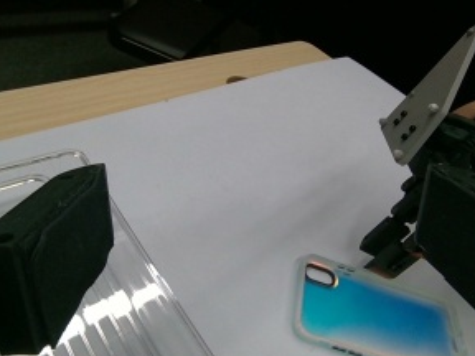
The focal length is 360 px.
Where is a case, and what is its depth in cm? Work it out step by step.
Pixel: (380, 318)
Opposite edges: (297, 292), (464, 347)
Apparent span = sqrt((464 - 297)^2 + (347 - 292)^2) = 176 px
Real span: about 15.2 cm
Depth = focal length * real span / apparent span = 360 * 15.2 / 176 = 31.1 cm
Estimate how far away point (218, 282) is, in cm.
28.1
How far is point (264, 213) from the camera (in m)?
0.343
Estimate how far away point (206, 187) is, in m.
0.346
